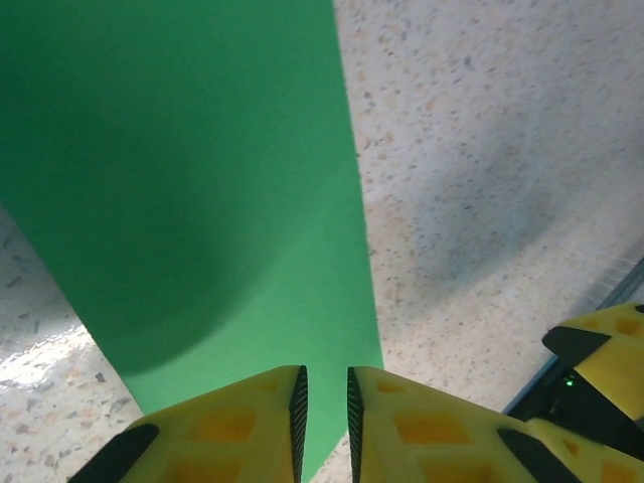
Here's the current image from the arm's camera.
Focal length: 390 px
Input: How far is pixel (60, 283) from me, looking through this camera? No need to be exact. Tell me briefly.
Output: The depth of pixel (60, 283) is 4in.
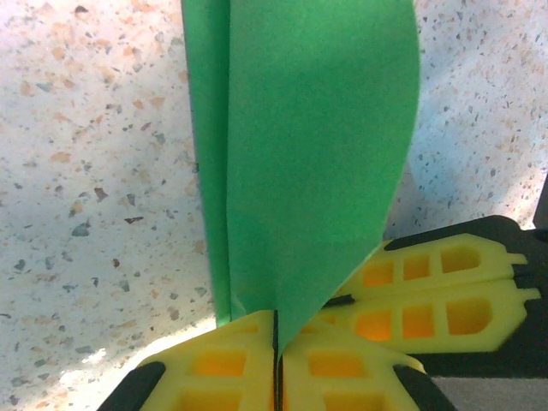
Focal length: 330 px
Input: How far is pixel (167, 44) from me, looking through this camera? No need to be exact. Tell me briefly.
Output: The depth of pixel (167, 44) is 3in.
